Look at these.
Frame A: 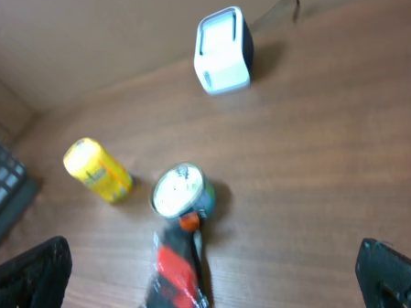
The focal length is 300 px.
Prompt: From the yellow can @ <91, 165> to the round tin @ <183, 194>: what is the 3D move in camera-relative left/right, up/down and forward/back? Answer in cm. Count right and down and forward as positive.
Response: 13.1, 2.9, -5.6

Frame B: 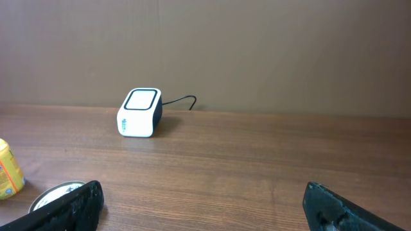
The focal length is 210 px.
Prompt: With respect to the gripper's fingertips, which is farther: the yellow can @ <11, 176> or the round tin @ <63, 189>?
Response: yellow can

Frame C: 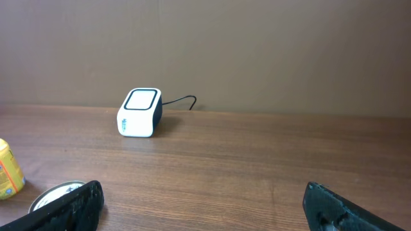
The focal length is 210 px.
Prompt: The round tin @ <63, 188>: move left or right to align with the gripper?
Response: right

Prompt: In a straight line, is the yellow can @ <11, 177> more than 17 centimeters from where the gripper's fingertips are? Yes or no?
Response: Yes.

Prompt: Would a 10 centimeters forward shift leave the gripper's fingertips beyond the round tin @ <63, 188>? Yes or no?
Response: No.

